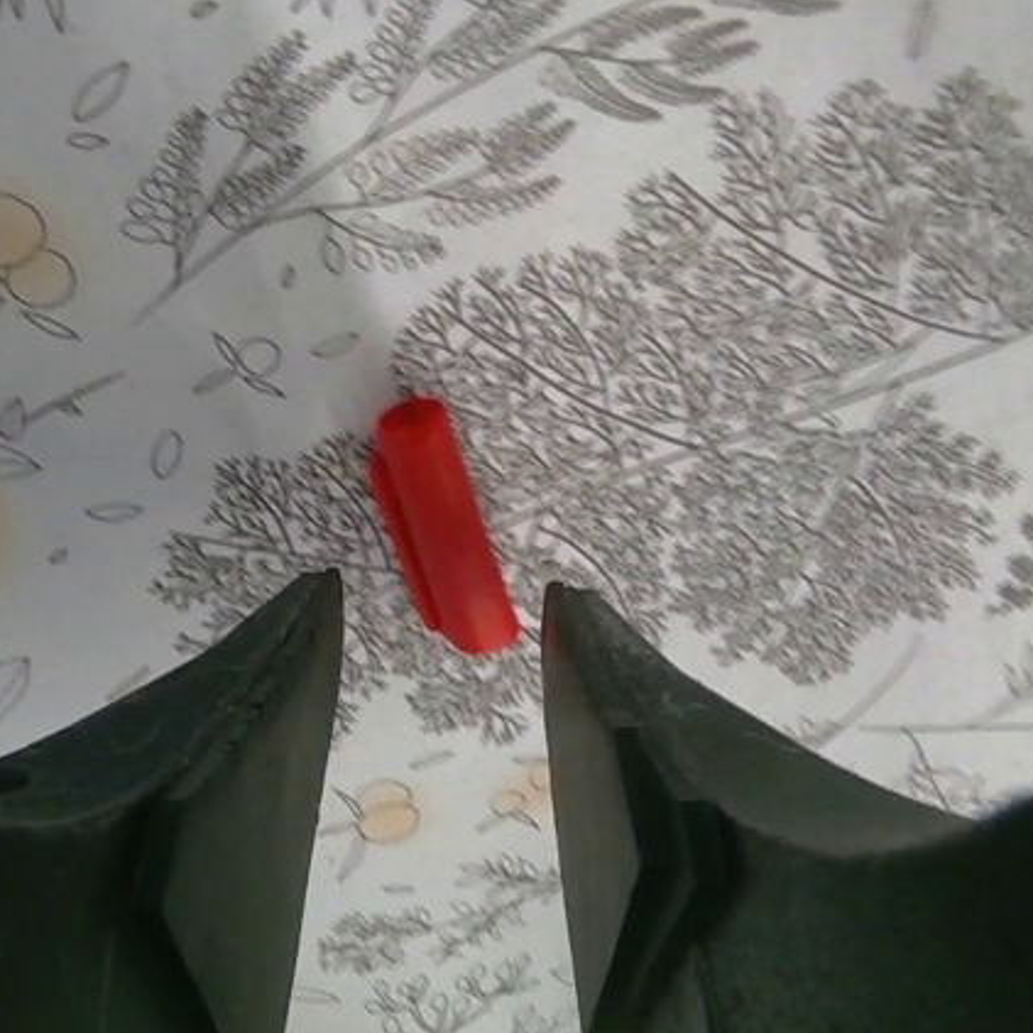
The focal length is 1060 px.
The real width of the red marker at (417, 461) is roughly 1.4 cm.
